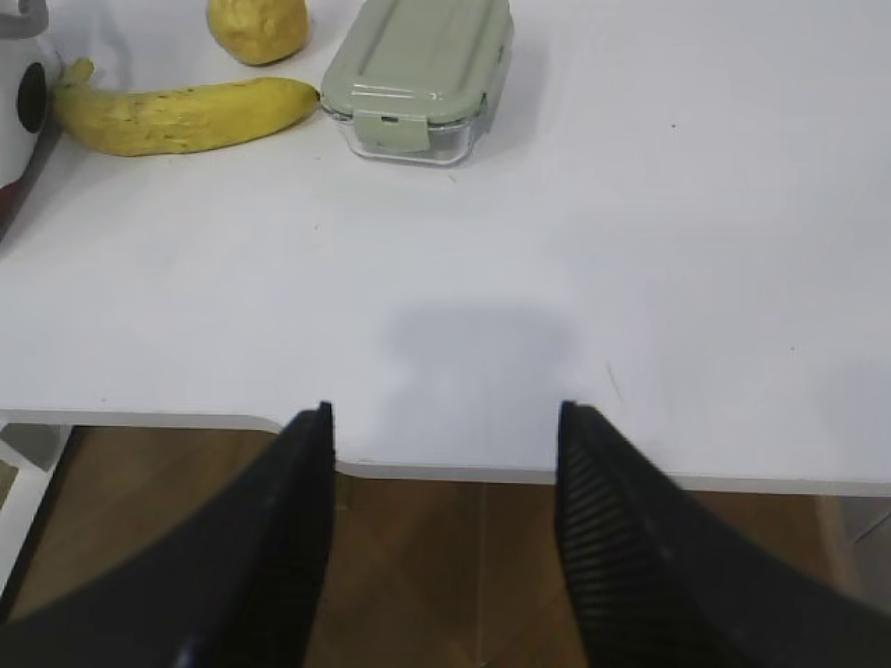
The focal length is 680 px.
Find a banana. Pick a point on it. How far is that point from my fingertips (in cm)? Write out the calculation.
Where the fingertips would meet: pixel (442, 452), depth ~ 12.1 cm
Banana: pixel (196, 118), depth ~ 45.2 cm
Forward = object depth - fingertip depth = 45.2 - 12.1 = 33.1 cm
Right of the fingertips ~ -16.4 cm
Down from the fingertips ~ -15.0 cm
Straight-line distance = sqrt(forward**2 + right**2 + down**2) = sqrt(33.1**2 + (-16.4)**2 + (-15.0)**2) = 39.9 cm
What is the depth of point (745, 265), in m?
0.388
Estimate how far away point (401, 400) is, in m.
0.351
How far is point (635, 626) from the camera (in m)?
0.080
